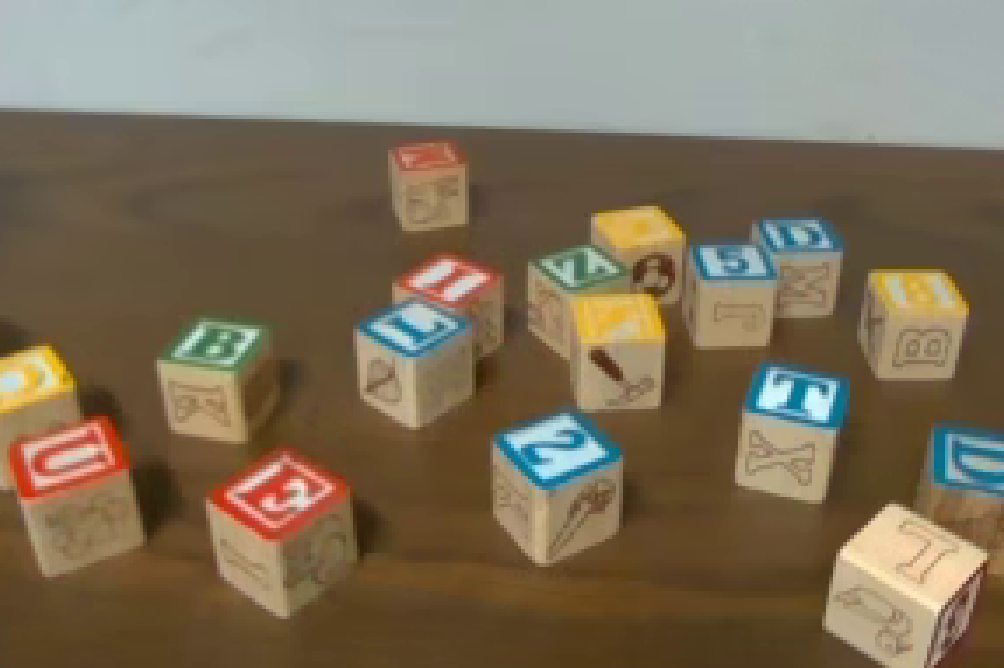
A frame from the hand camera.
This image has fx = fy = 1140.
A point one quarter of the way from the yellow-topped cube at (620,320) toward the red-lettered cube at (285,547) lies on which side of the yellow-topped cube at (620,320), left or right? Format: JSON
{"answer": "left"}
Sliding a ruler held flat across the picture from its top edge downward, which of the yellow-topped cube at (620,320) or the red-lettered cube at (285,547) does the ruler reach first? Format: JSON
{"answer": "the yellow-topped cube"}
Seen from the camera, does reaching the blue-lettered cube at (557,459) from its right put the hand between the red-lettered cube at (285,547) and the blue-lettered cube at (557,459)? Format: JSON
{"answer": "no"}
